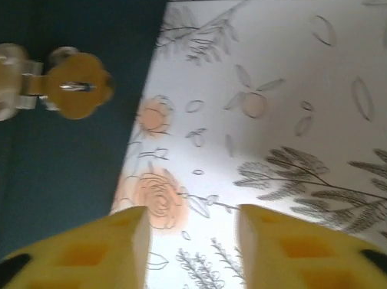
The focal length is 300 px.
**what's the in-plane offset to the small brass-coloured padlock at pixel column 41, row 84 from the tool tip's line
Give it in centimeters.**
4.5 cm to the left and 4.0 cm up, then it's aligned.

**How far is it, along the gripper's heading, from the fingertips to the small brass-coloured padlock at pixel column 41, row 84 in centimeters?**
I'd say 1.3 cm.

